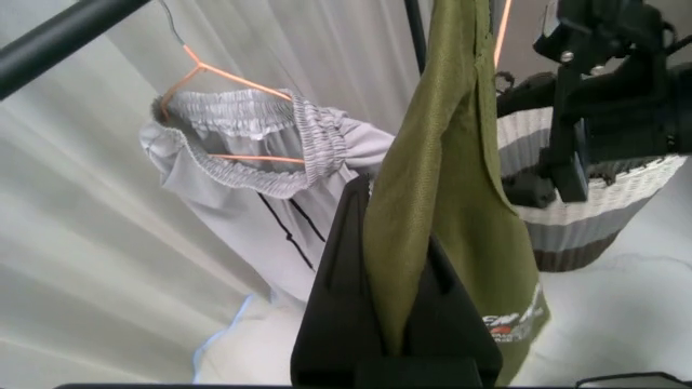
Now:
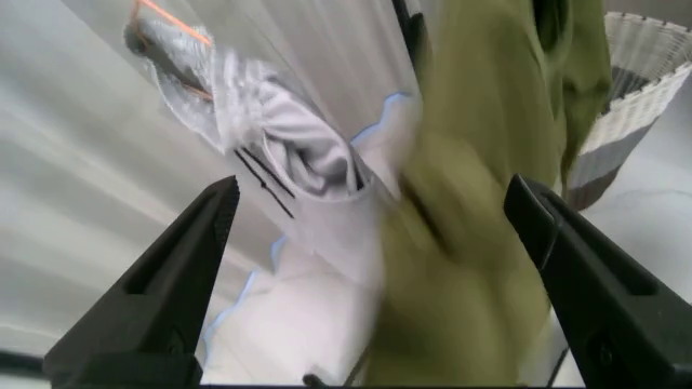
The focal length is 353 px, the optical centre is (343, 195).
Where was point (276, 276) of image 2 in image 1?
[272, 303]
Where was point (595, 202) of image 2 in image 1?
[593, 261]
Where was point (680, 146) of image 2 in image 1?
[678, 214]
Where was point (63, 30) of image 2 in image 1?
[98, 56]
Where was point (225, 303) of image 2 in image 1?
[217, 325]
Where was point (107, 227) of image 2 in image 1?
[113, 244]
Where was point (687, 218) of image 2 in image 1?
[682, 287]
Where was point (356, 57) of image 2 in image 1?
[370, 95]
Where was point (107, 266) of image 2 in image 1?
[107, 282]
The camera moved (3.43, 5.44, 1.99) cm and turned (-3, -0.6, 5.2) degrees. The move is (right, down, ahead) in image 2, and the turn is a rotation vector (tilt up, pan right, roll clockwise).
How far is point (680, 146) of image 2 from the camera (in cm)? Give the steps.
Match in image 1: (678, 214)
Lens distortion: small
Without the rotation = (678, 214) rotated by (3, 0.6, -5.2) degrees = (685, 165)
Shift in y = 165 - 146 = 19 px
Pixels from centre = 165 - 195 = -30 px
Depth = (focal length · move down - pixels from centre · move ahead) / shift = (353 · 5.44 - (-30) · 1.99) / 19 = (1920.32 - (-59.7)) / 19 = 1980.02 / 19 = 104.2 cm
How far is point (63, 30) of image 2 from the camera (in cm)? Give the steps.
Match in image 1: (98, 56)
Lens distortion: small
Without the rotation = (98, 56) rotated by (3, 0.6, -5.2) degrees = (86, 59)
Shift in y = 59 - 30 = 29 px
Pixels from centre = 59 - 195 = -136 px
Depth = (focal length · move down - pixels from centre · move ahead) / shift = (353 · 5.44 - (-136) · 1.99) / 29 = (1920.32 - (-270.64)) / 29 = 2190.96 / 29 = 75.6 cm
